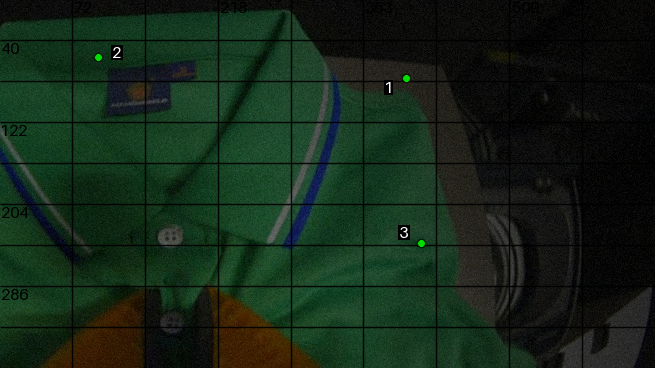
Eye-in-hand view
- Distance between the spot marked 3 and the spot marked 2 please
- 0.171 m.
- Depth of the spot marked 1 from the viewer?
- 0.230 m.
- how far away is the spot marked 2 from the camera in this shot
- 0.157 m.
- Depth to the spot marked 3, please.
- 0.170 m.
